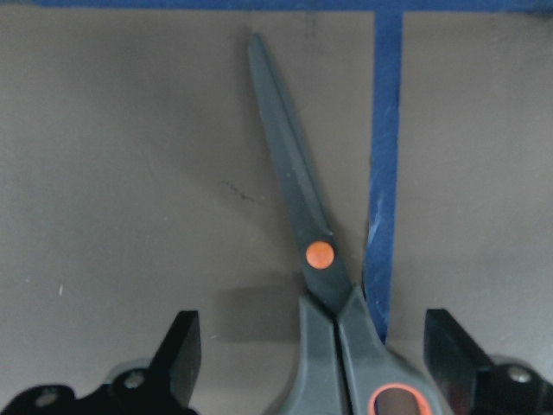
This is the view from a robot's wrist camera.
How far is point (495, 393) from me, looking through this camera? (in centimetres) The depth is 9.2 centimetres.
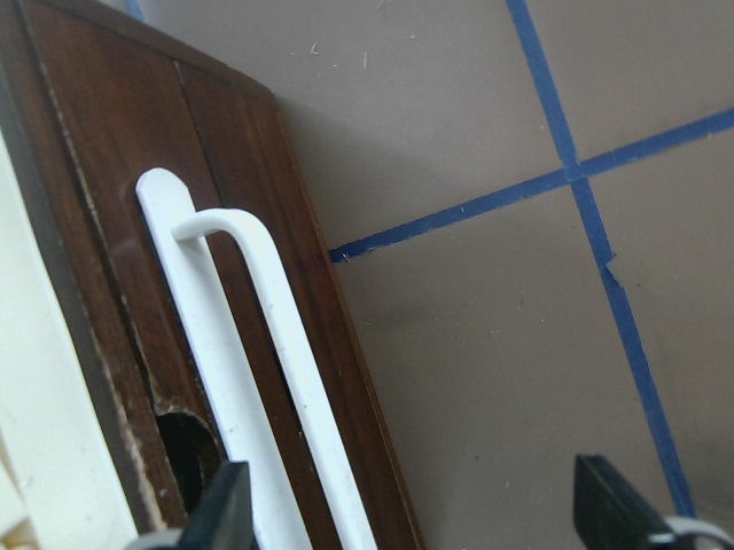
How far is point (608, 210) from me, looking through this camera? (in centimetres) The depth is 30.1 centimetres.
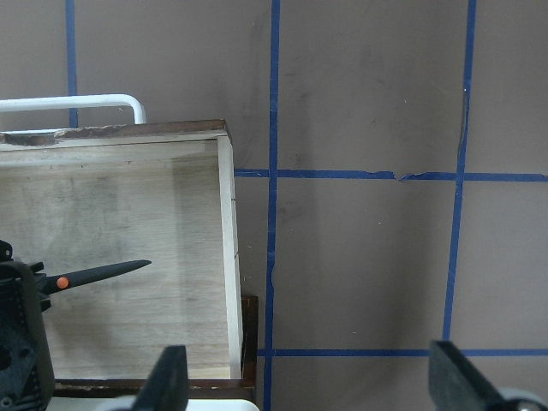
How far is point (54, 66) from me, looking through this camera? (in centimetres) The depth is 46.6 centimetres.
